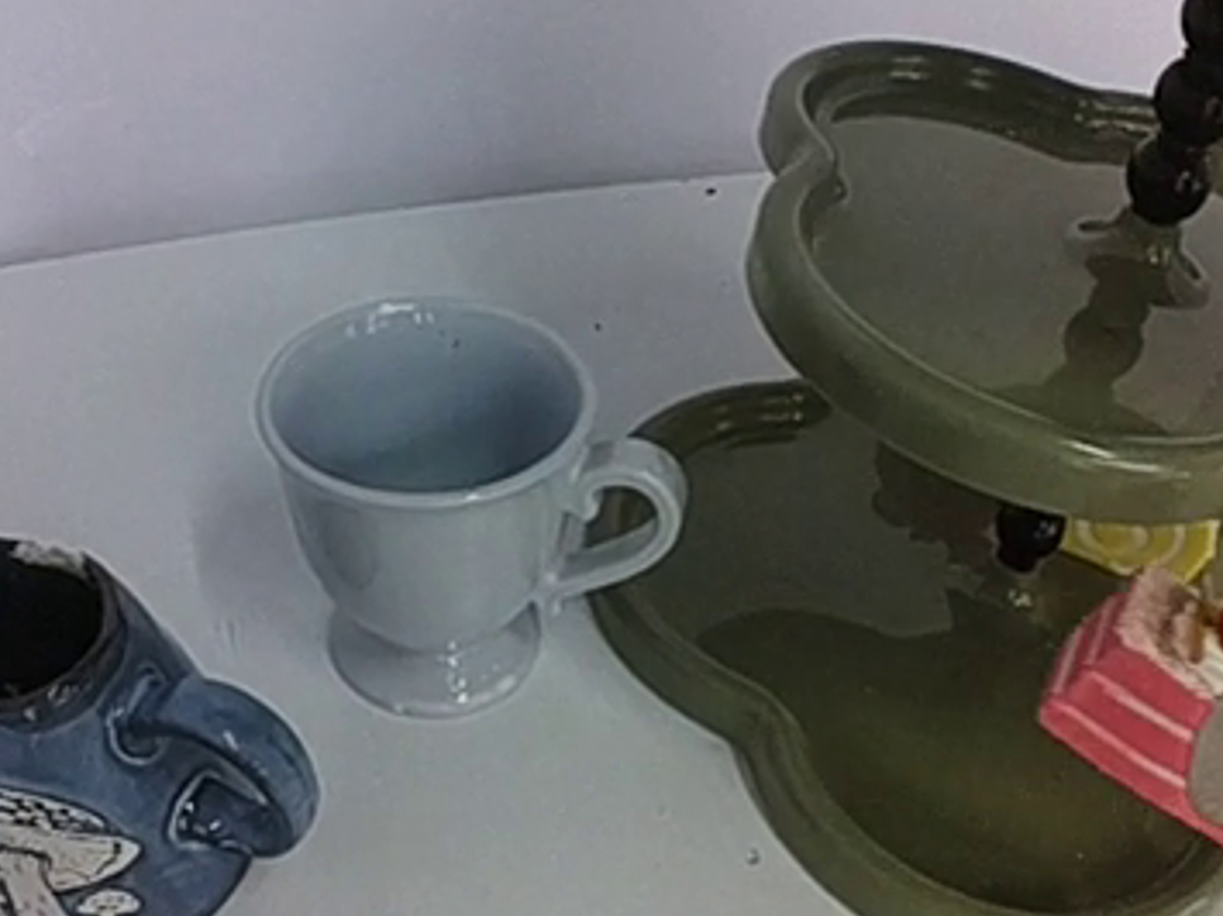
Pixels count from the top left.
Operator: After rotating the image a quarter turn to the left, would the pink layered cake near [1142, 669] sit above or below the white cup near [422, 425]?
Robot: above
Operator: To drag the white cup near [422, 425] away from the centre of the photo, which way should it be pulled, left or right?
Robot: left
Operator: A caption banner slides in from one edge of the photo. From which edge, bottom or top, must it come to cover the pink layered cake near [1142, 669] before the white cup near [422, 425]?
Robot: bottom
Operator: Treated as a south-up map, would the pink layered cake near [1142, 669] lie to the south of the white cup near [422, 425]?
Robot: no
